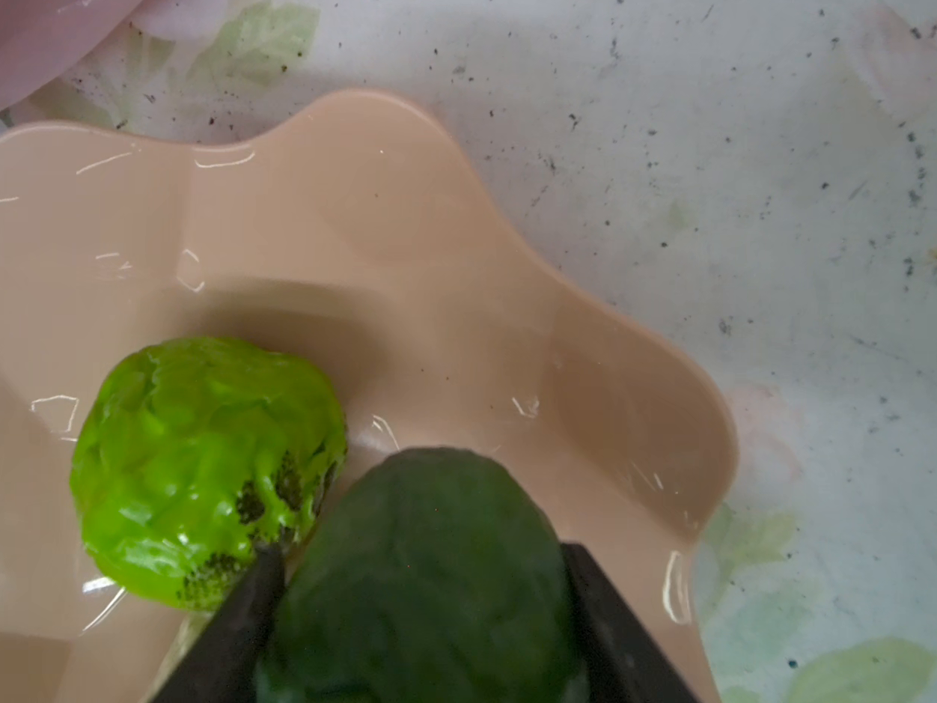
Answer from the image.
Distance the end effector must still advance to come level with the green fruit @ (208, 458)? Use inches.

1.3 in

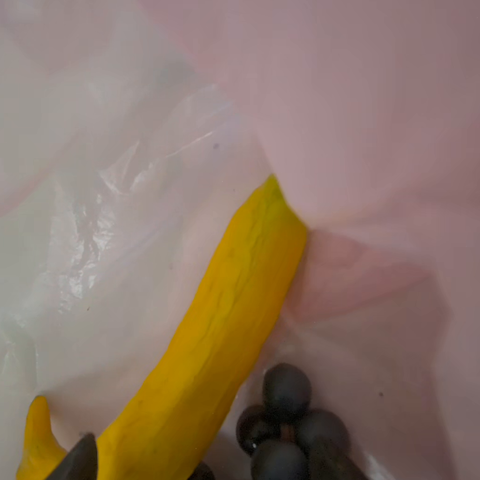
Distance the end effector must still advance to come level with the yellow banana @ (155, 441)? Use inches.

0.4 in

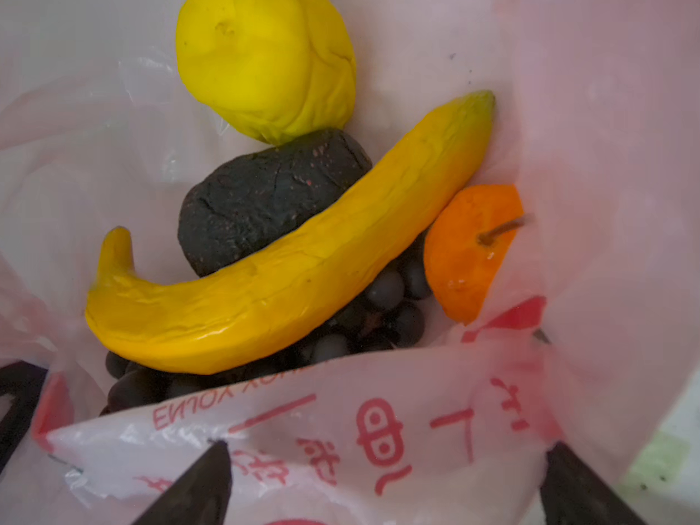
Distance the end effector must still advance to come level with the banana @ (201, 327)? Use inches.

1.7 in

